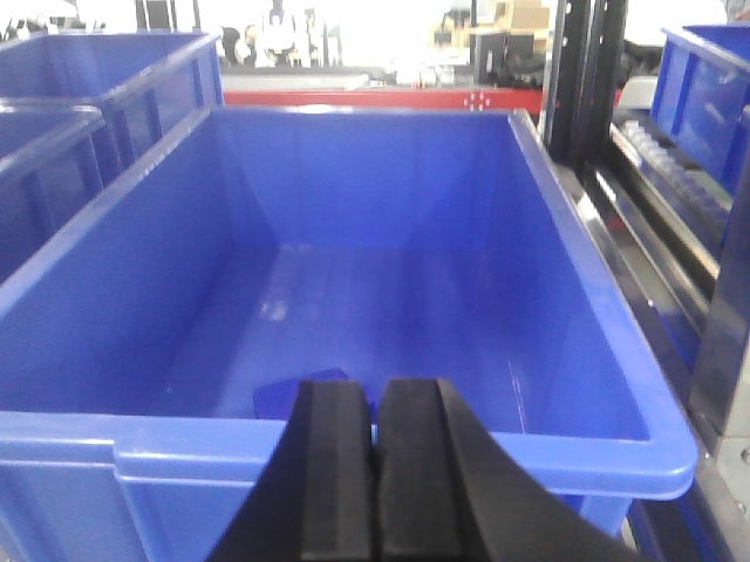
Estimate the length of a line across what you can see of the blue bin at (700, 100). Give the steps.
Real span ≈ 22.9 cm
Edges: (700, 26), (700, 164)
Span in the image = 164 - 26 = 138 px
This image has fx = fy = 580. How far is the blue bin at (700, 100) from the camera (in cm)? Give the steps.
Distance from the camera = focal length · real span / span in the image = 580 · 22.9 / 138 = 96.2 cm
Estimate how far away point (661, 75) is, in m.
1.01
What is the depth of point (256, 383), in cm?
50.4
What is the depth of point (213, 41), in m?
0.99
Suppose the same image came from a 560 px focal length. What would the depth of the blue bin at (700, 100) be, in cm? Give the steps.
Distance from the camera = focal length · real span / span in the image = 560 · 22.9 / 138 = 92.9 cm
